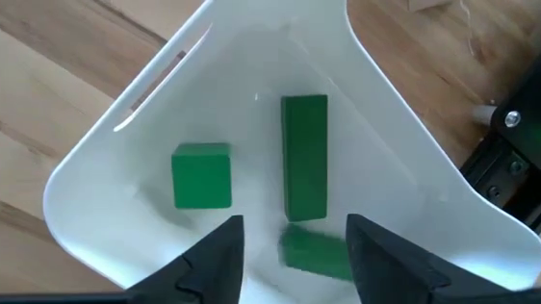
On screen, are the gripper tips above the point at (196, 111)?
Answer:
No.
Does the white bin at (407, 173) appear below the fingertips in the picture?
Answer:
No.
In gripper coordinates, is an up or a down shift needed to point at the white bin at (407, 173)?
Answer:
Down.
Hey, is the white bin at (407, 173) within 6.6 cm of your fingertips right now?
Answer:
No.
